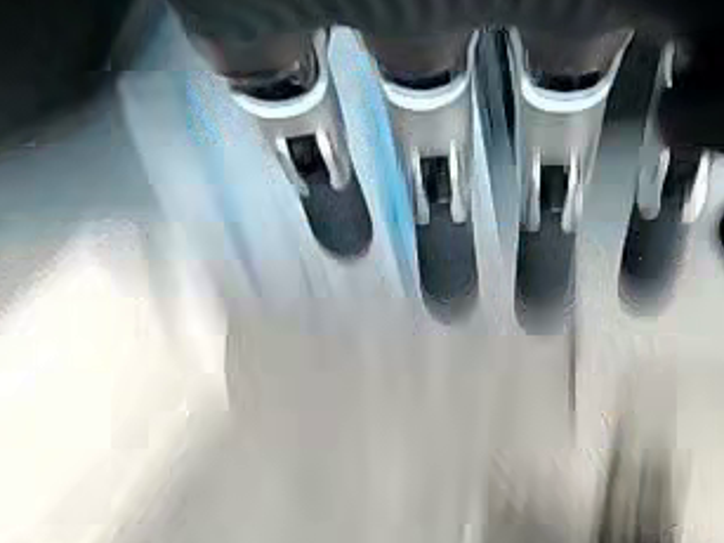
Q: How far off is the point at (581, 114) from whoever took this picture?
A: 5.9 inches
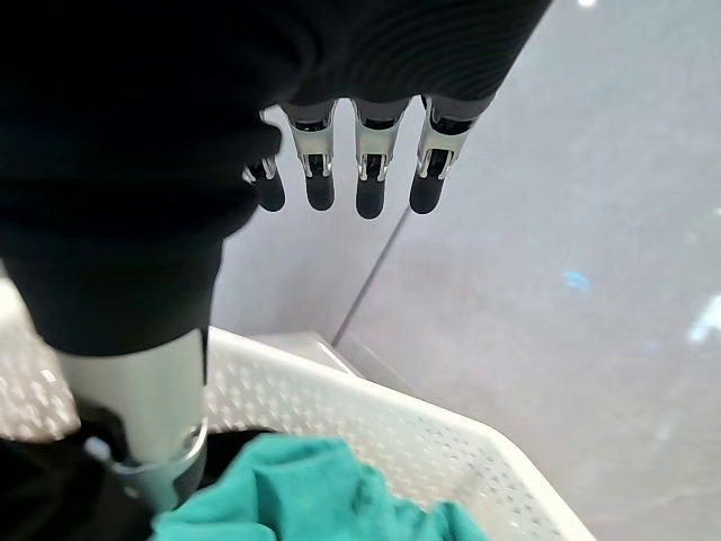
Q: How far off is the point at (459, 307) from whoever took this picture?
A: 24.4 inches
